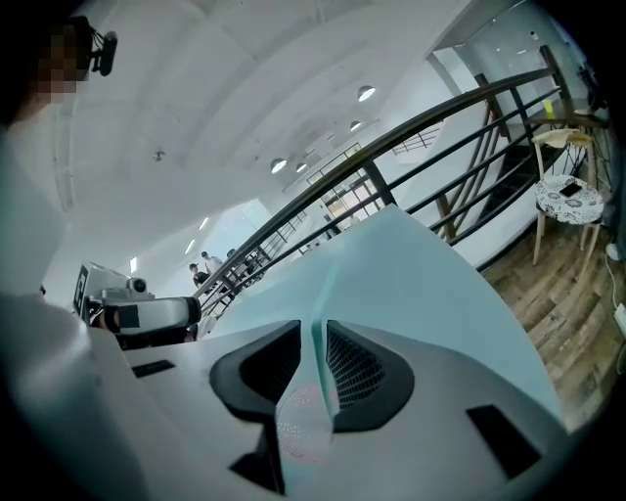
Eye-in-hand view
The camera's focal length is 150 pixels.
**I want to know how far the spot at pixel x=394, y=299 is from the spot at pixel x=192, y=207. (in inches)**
About 187.6 inches

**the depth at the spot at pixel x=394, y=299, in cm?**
About 26.2 centimeters

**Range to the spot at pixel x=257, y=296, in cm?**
About 80.2 centimeters

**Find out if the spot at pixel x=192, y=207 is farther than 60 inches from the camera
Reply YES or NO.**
YES

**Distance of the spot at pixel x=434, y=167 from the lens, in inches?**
About 63.1 inches

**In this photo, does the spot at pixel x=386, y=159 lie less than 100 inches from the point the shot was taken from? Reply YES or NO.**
NO

